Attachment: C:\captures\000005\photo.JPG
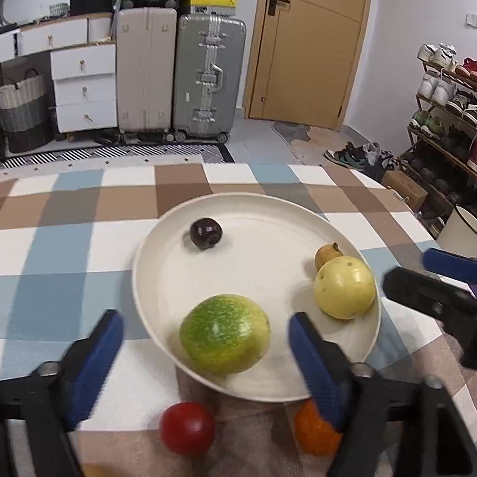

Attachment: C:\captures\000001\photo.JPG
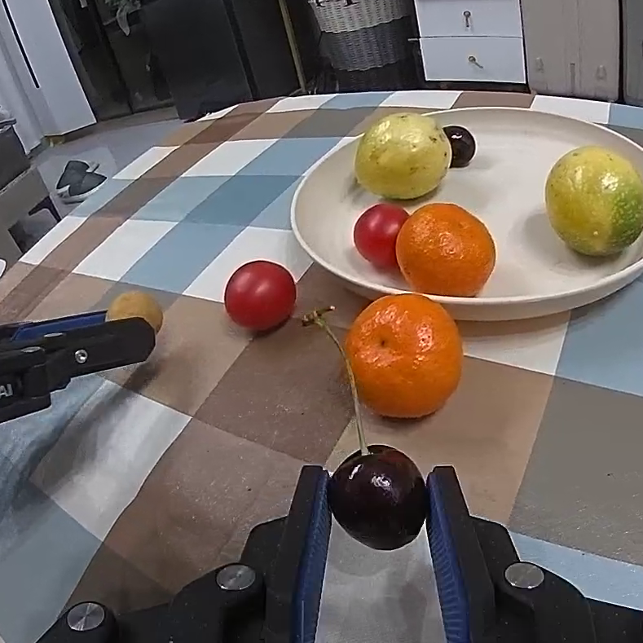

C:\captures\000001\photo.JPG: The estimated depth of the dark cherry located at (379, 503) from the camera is 10.9 centimetres.
